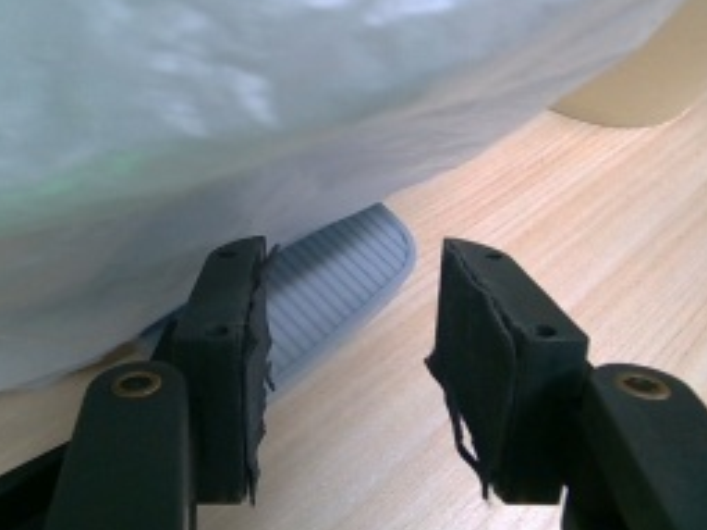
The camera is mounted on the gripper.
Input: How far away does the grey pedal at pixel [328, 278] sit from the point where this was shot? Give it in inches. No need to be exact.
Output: 7 inches.
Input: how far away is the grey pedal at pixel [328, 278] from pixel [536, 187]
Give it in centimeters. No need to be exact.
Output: 10 centimeters.
